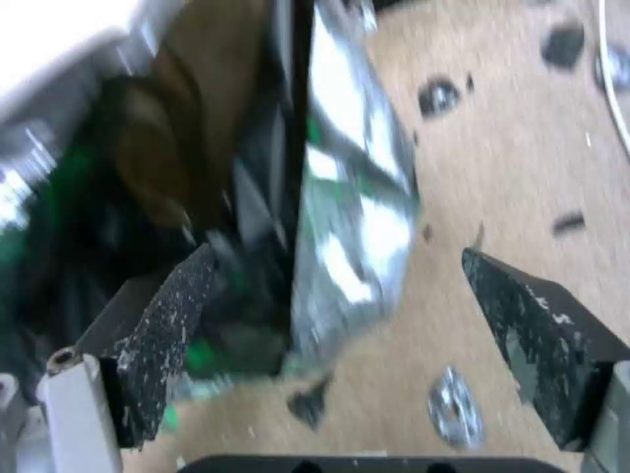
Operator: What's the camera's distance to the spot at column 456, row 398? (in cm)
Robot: It's about 39.5 centimetres away.
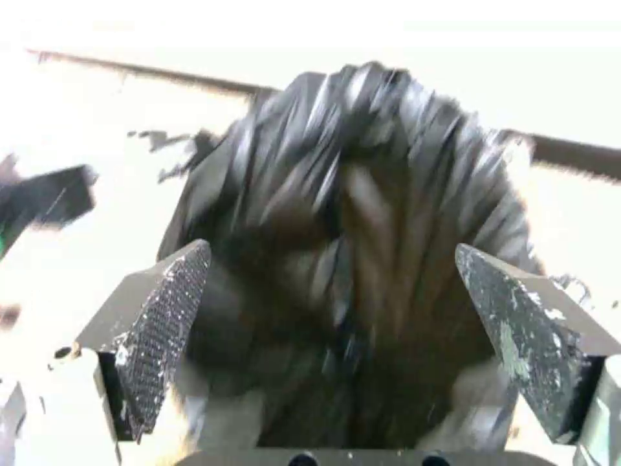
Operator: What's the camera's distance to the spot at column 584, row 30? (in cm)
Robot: It's about 39.6 centimetres away.
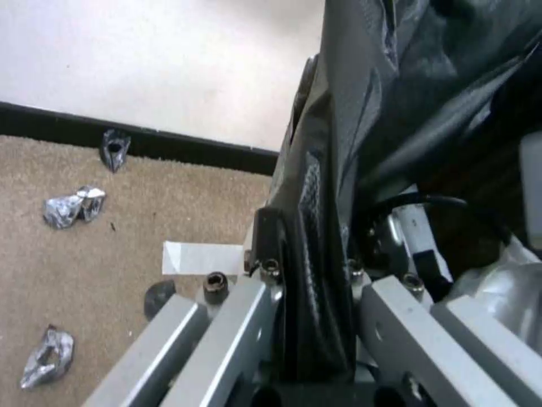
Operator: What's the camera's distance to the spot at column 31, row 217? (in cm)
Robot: It's about 45.4 centimetres away.
